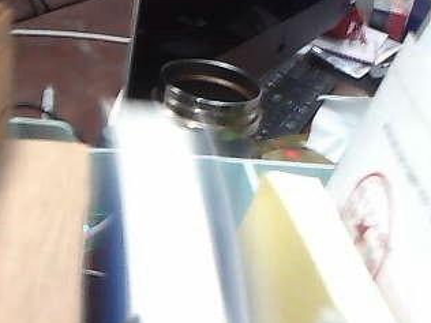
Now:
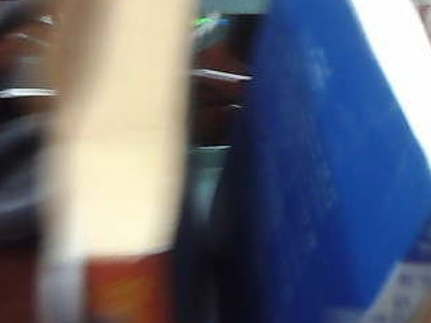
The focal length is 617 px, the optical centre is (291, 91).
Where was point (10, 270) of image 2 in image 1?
out of view
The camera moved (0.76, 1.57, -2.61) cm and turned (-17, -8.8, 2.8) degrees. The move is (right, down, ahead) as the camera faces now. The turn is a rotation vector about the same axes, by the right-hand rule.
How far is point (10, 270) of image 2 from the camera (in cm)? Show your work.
Same point in image 1: out of view, so can't triangulate
Depth by eye ≈ 37.4 cm
